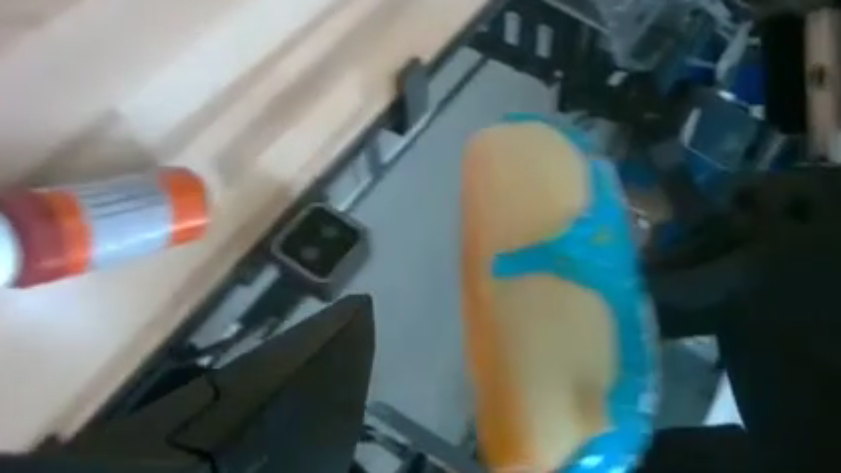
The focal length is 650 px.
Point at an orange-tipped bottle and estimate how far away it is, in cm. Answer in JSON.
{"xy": [49, 233], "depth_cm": 22.5}
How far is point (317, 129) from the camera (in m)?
0.395
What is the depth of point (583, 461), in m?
0.112
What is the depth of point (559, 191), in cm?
11.9
